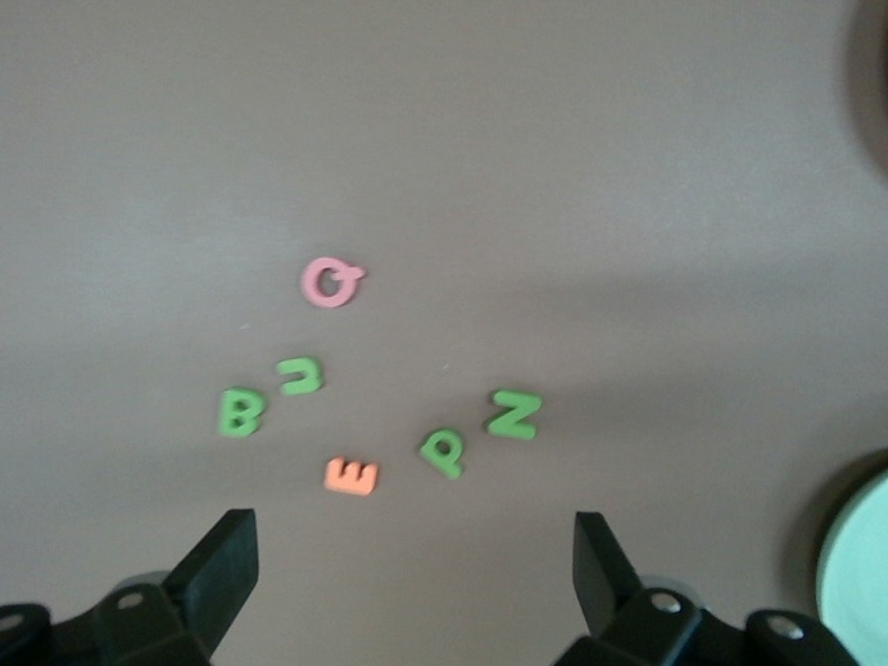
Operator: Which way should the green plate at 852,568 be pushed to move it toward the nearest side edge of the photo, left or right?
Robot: right
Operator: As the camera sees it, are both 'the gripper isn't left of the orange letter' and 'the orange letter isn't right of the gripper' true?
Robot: yes
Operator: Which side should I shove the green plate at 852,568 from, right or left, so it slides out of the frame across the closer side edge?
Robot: left
